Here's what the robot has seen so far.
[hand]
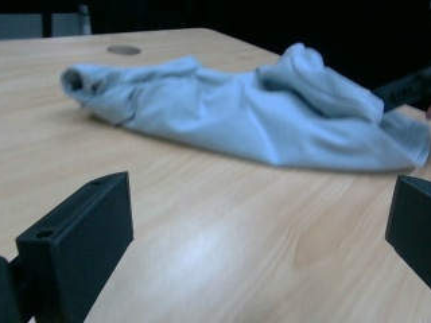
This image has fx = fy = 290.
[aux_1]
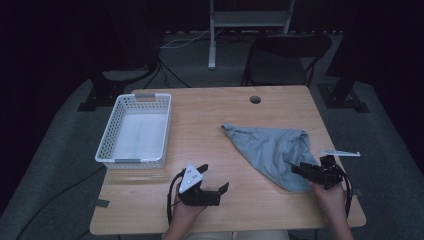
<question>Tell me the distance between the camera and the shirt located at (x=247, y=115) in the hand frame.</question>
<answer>0.255 metres</answer>
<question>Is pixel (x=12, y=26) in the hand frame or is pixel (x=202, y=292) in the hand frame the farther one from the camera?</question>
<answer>Pixel (x=12, y=26) in the hand frame</answer>
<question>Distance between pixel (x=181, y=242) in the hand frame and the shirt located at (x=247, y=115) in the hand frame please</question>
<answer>0.131 metres</answer>
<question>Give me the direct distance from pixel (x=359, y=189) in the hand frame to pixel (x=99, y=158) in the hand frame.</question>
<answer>0.208 metres</answer>
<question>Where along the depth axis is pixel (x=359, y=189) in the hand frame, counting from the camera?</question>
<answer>0.233 metres</answer>
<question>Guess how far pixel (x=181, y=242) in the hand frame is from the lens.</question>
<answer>0.172 metres</answer>
